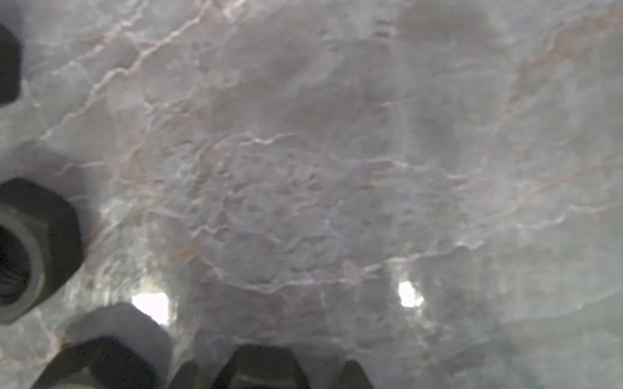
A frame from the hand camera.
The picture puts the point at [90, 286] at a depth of 3.5 inches.
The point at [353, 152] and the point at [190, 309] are 1.9 inches apart.
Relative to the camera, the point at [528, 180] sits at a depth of 3.6 inches.
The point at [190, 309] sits 3.6 inches from the camera.
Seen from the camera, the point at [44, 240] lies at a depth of 2.9 inches.
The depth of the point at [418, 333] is 3.9 inches.
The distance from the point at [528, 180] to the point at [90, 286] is 3.8 inches.
